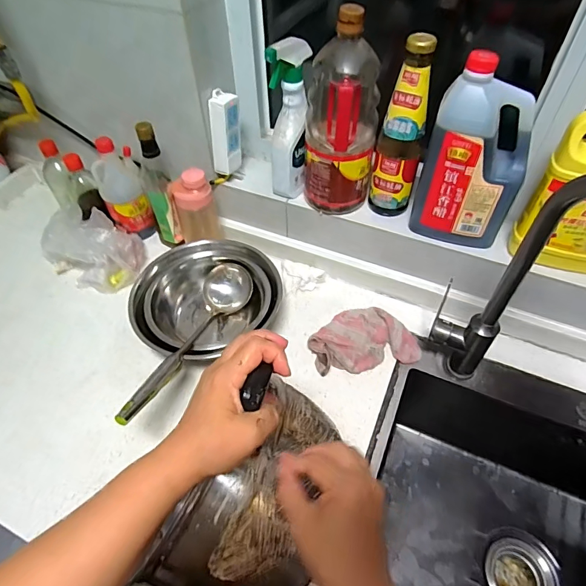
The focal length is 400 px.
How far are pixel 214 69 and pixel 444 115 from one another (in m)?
0.41

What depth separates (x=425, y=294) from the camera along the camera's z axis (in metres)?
0.74

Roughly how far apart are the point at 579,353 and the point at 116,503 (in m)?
0.72

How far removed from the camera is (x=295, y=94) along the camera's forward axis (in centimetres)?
62.5

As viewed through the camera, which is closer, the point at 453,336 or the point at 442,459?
the point at 453,336

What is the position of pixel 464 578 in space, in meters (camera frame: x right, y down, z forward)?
(0.277, 0.462, 0.654)

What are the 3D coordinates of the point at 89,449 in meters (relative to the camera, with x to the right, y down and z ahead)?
(-0.300, 0.231, 0.595)

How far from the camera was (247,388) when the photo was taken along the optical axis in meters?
0.32

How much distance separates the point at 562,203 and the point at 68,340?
29.30 inches

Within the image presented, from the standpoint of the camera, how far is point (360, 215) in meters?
0.71

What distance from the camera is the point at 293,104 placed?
0.64 m

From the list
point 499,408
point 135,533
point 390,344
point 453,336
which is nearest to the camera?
point 135,533

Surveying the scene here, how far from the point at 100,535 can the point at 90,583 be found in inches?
1.03

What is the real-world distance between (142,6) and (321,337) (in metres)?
0.56

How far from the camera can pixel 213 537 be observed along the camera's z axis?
0.32 metres

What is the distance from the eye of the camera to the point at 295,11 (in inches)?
75.09

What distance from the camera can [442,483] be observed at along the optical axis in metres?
0.74

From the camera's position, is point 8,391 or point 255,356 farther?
point 8,391

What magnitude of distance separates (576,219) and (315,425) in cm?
45.8

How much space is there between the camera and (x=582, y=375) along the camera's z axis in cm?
66.5

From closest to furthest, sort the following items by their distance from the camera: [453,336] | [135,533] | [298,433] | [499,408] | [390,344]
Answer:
[135,533] → [298,433] → [453,336] → [390,344] → [499,408]

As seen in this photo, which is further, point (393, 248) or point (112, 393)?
point (393, 248)

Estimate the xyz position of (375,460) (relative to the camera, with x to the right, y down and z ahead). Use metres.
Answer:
(0.118, 0.241, 0.580)
